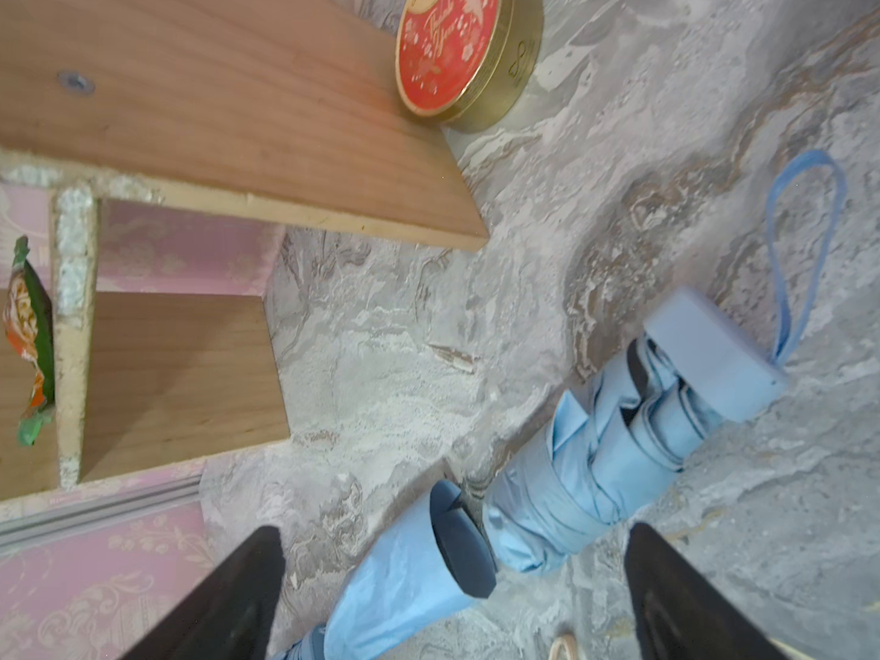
Pointing the fingers straight at the red-lidded gold tin seen at 471,16 calls for a shift of 1 centimetre to the right and 13 centimetres up.
Along the tool axis, the red-lidded gold tin seen at 471,16 sits beyond the tool tip by 22 centimetres.
